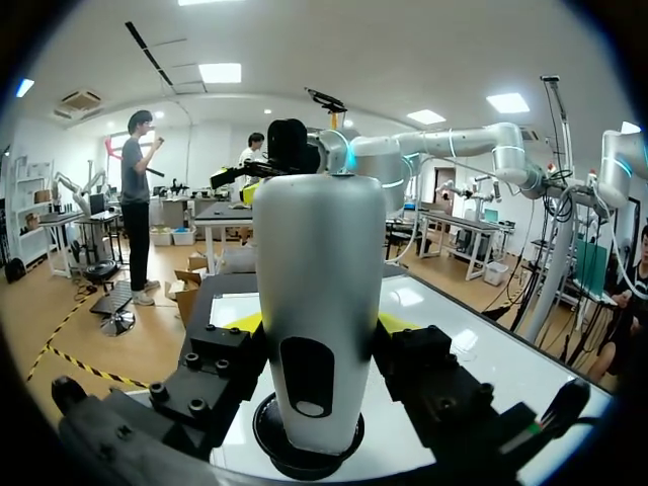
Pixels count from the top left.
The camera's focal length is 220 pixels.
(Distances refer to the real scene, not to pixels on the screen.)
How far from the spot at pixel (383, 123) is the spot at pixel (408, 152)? 424.9 cm.
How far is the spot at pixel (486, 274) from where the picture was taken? 238.2 cm.
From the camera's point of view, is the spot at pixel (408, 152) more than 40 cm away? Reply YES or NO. YES.
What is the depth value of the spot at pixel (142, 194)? 135.8 cm.
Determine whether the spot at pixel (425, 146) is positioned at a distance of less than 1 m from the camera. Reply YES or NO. YES.
